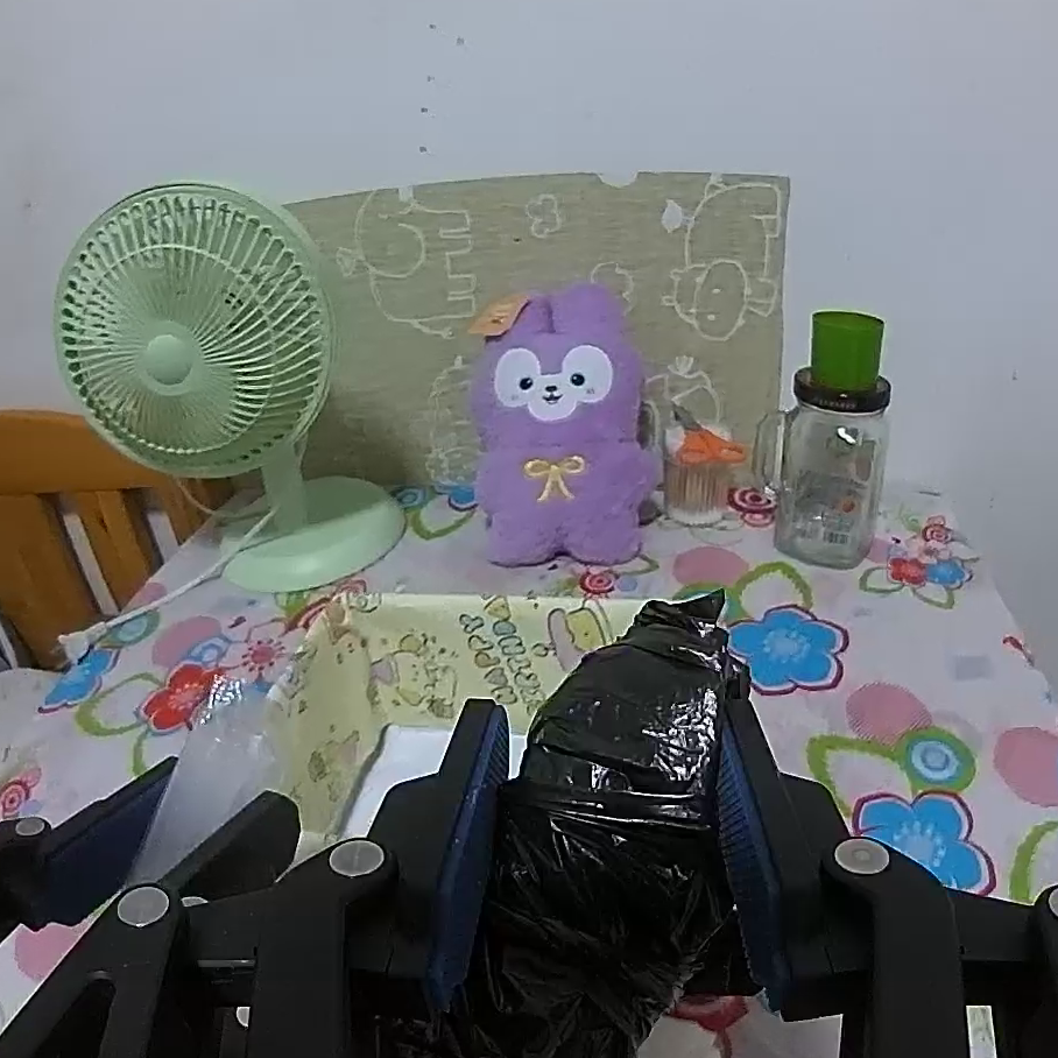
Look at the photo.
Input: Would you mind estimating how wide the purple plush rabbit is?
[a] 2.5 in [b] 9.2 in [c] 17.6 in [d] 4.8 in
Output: [d] 4.8 in
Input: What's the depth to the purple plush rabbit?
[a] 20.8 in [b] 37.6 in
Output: [a] 20.8 in
